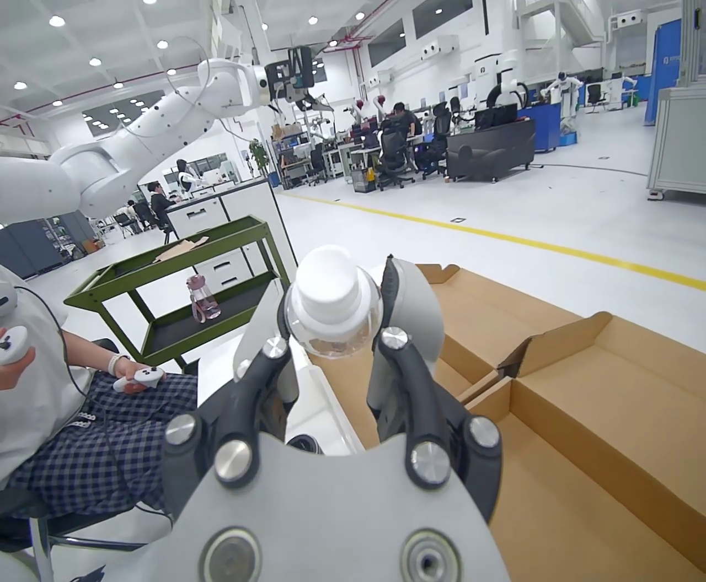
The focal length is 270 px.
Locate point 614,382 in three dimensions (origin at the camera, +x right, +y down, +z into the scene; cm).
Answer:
(36.6, 13.7, 32.2)

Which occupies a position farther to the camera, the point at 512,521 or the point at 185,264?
the point at 185,264

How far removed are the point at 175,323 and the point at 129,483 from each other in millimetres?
849

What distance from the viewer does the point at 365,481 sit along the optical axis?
55 mm

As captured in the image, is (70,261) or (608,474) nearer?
(608,474)

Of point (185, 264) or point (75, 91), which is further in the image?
point (75, 91)

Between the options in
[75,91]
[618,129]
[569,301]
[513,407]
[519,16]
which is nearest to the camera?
[513,407]

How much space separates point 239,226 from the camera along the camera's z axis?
1.28m

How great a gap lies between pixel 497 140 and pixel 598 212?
1.76 meters

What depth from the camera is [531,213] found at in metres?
2.39

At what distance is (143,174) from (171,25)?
21.343 ft

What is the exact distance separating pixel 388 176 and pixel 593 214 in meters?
3.19

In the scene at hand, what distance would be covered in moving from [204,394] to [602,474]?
0.67 m

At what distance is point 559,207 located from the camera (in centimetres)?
236.4

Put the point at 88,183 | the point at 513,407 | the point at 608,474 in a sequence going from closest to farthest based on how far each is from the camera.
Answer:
the point at 608,474 → the point at 513,407 → the point at 88,183

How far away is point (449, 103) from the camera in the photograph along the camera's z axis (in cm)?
392.7

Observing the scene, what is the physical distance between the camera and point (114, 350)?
2.721 feet

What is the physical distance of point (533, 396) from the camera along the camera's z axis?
31.1 cm

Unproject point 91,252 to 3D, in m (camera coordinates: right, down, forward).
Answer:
(-4.878, -0.544, 4.907)

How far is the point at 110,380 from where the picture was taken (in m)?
0.69

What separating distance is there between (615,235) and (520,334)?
212.3 cm

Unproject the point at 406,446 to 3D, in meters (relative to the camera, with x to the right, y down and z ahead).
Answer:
(0.015, 0.040, 0.061)

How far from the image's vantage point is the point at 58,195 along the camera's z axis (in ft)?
1.32
